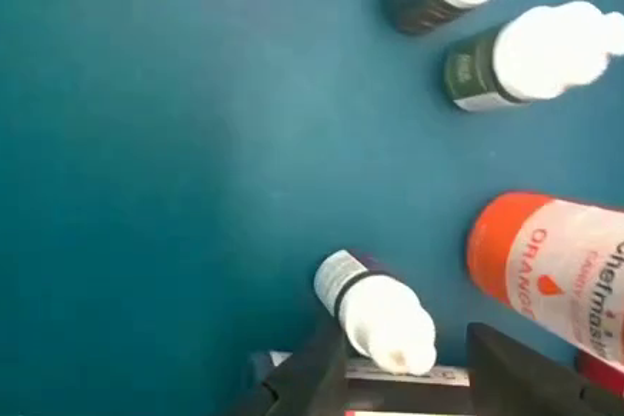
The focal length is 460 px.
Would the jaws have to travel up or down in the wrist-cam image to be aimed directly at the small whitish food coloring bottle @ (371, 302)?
Up

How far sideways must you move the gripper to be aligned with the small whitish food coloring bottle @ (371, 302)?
Left by 8 mm

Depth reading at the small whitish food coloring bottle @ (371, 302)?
96 mm

